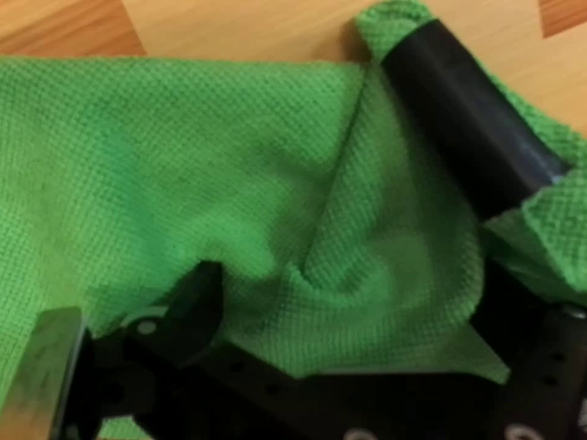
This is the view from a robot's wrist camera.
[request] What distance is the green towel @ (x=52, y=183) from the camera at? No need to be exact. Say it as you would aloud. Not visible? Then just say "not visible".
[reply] one hundred twenty-eight millimetres
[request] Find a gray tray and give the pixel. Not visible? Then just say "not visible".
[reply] not visible
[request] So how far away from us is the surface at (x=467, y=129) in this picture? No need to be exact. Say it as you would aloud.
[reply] one hundred sixteen millimetres
